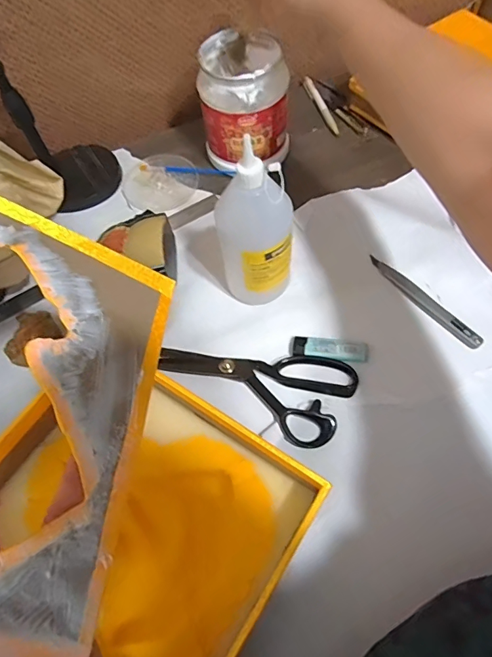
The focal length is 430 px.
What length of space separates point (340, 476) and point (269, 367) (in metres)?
0.13

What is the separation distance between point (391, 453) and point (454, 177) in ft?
0.82

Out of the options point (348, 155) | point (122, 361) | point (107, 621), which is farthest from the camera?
point (348, 155)

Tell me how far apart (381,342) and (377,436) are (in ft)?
0.33

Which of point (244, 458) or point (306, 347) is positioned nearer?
point (244, 458)

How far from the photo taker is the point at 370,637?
13.59 inches

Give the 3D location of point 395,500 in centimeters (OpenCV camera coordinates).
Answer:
(13.7, 15.8, 39.6)

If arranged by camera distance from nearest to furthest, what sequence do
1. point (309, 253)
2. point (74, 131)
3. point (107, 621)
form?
point (107, 621) < point (309, 253) < point (74, 131)

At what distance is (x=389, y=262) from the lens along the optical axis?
514mm

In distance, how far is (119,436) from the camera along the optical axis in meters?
0.24

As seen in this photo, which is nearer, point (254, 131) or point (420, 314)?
point (420, 314)

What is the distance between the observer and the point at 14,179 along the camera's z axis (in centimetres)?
59.7

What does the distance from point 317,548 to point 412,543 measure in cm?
8.3

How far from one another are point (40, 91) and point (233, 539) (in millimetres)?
633

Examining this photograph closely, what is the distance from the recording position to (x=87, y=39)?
0.58 m

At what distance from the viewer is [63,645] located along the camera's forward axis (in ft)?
0.61

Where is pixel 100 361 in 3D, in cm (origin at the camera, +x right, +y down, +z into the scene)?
(-8.5, 1.9, 25.1)

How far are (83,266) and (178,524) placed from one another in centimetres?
24.2

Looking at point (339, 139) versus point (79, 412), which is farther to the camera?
point (339, 139)

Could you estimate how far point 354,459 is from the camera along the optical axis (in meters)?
0.42

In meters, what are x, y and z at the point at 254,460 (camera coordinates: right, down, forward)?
(0.007, 0.114, 0.372)

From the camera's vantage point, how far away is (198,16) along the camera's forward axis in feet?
1.96

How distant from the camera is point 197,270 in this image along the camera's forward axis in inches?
20.88
